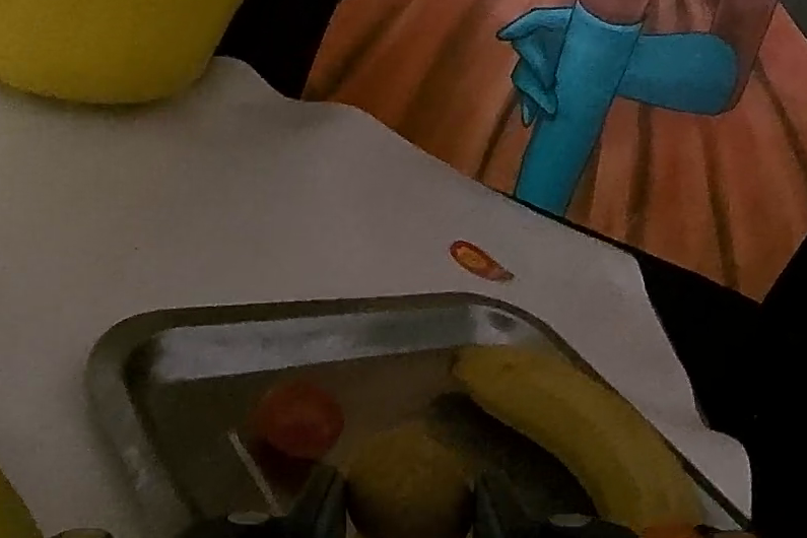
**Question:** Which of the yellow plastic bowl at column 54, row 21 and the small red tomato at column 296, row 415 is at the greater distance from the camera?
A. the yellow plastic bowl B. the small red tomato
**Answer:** A. the yellow plastic bowl

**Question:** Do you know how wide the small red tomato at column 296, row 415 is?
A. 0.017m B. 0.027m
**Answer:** B. 0.027m

